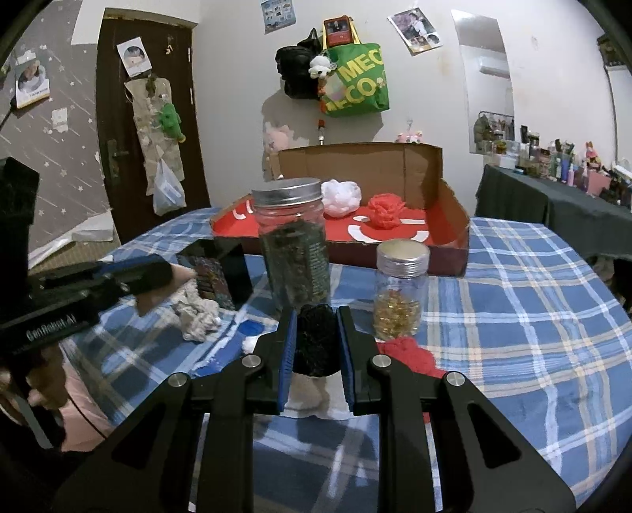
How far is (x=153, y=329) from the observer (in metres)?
0.218

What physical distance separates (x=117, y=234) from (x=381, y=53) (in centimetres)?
163.3

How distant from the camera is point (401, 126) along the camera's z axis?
1105mm

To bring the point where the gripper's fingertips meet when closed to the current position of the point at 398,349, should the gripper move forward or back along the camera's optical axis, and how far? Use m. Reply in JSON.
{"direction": "forward", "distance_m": 0.022}

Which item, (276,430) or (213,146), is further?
(213,146)

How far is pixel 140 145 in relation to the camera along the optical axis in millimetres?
1041

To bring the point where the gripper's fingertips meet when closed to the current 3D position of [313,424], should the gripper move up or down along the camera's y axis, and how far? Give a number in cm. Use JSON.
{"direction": "down", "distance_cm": 7.6}

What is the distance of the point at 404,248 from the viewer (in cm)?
17.4

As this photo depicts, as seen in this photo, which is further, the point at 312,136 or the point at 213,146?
the point at 213,146

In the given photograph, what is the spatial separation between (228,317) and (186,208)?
1.551 metres

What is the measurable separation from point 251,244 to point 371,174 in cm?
29.8

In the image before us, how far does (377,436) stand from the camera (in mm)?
115

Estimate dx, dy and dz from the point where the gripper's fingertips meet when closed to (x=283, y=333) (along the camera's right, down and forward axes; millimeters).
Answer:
(-13, -3, -34)

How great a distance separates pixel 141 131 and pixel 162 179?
0.340 m

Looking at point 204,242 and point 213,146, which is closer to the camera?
point 204,242

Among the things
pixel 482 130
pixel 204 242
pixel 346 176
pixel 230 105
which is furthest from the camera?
pixel 230 105

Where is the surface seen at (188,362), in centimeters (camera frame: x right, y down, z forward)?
(-11.1, 9.9, 18.0)

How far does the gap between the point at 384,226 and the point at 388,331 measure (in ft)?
0.778

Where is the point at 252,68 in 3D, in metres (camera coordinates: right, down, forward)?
(-0.380, -1.146, 1.174)

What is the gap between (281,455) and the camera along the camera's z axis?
109 mm

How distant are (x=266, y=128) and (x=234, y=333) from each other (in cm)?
143.9

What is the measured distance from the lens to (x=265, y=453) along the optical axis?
11.0 centimetres

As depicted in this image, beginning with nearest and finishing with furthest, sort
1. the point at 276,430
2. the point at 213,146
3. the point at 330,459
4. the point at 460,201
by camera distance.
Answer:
the point at 330,459 → the point at 276,430 → the point at 460,201 → the point at 213,146

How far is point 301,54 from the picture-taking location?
2.896ft

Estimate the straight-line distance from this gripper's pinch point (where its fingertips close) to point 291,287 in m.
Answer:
0.075

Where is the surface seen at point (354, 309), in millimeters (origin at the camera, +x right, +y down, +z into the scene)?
(39, 56, 231)

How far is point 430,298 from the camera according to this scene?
228 millimetres
